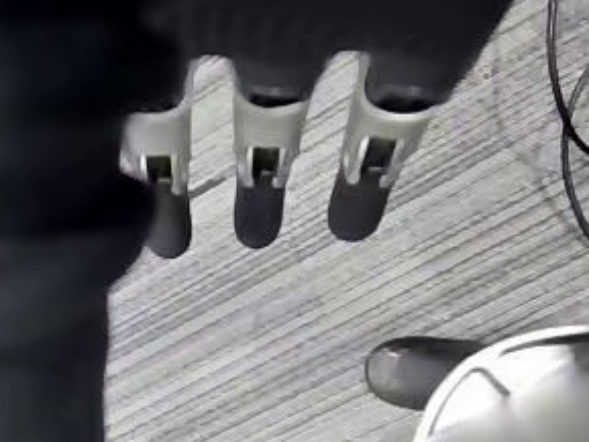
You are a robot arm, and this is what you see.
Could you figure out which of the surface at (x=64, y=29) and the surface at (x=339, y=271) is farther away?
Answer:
The surface at (x=339, y=271) is deeper.
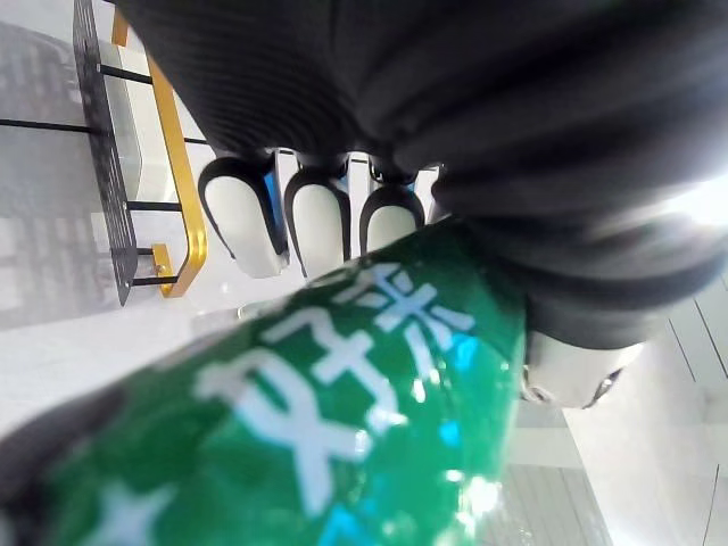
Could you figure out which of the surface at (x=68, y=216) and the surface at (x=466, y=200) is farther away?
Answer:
The surface at (x=68, y=216) is deeper.
